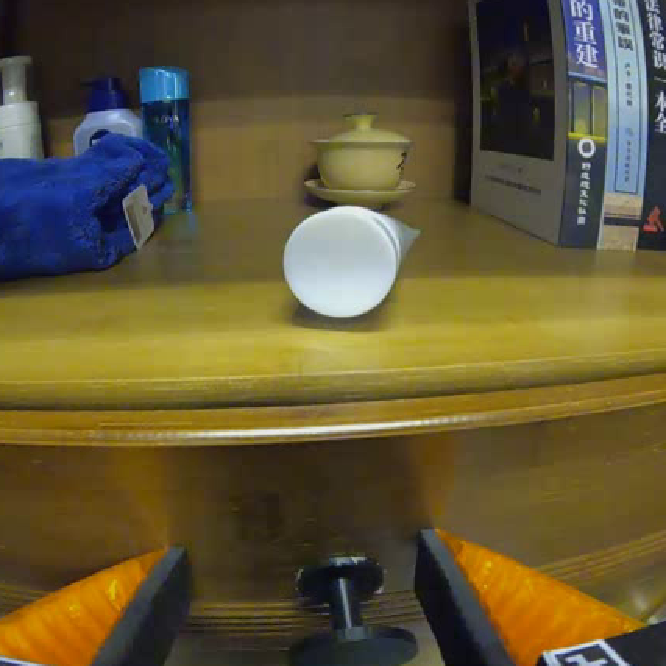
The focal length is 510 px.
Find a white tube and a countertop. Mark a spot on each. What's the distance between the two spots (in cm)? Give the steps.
White tube: pixel (348, 259), depth ~ 15.5 cm
Countertop: pixel (156, 343), depth ~ 15.6 cm
Difference in the image plane ~ 6.7 cm
Depth difference = 15.6 - 15.5 = 0.1 cm
Straight-line distance = sqrt(difference in the image plane**2 + depth difference**2) = sqrt(6.7**2 + 0.1**2) = 6.7 cm
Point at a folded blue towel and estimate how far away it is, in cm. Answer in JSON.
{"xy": [8, 220], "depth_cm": 21.7}
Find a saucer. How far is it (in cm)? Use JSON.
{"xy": [359, 195], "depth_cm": 37.1}
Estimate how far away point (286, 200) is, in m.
0.436
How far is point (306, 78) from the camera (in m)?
0.411
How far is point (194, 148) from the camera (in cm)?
43.7
